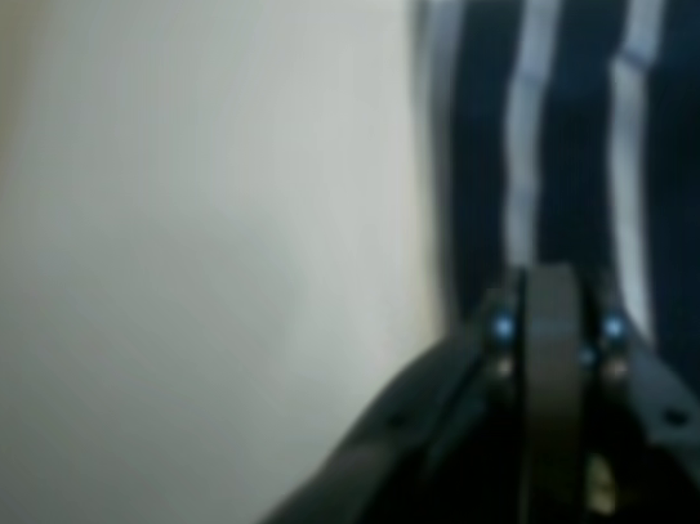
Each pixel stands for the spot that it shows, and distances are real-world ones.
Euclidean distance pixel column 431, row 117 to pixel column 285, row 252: 0.059 m
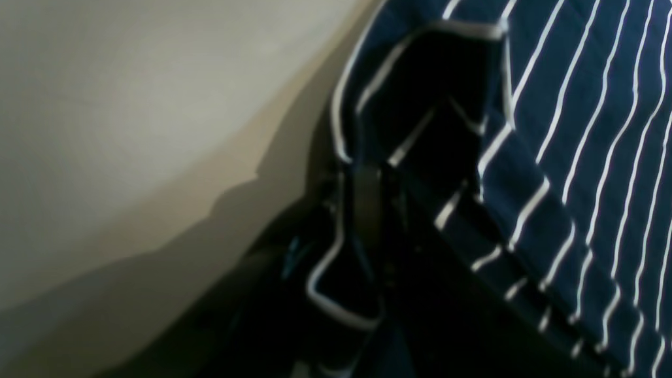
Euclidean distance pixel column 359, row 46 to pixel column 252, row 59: 0.037 m
